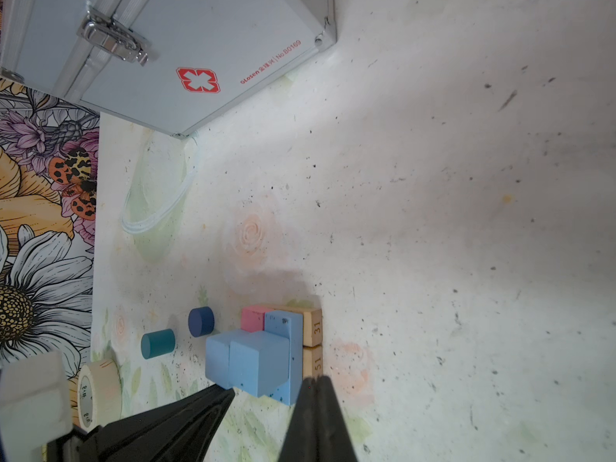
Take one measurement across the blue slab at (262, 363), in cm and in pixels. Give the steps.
True size ≈ 4.0 cm
Opposite edges: (229, 362), (287, 364)
Size in the image = √((287 - 229)² + (364 - 362)²) = 58 px
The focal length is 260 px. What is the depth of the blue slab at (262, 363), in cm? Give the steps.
Distance = focal length · true size / size in the image = 260 · 4.0 / 58 = 17.9 cm
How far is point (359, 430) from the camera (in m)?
0.188
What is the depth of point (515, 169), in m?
0.140
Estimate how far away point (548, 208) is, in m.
0.132
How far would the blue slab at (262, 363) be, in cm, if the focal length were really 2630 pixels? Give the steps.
Distance = focal length · true size / size in the image = 2630 · 4.0 / 58 = 181.4 cm
